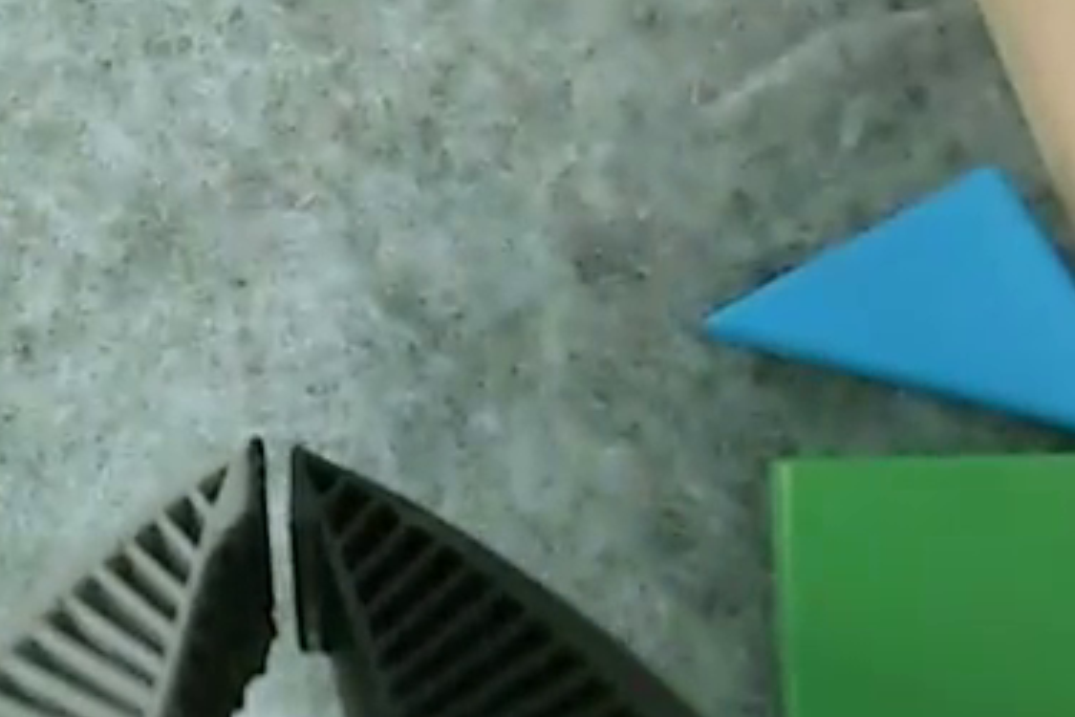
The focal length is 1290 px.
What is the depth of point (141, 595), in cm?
10.4
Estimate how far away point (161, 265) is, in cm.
16.1
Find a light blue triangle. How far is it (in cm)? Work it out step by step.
Position in the image: (953, 322)
Edge pixels: (940, 395), (998, 170)
Size in pixels = sqrt((998 - 940)^2 + (395 - 170)^2) = 232 px
True size ≈ 2.4 cm
Depth = focal length * true size / size in pixels = 1290 * 2.4 / 232 = 13.3 cm
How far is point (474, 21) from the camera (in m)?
0.156
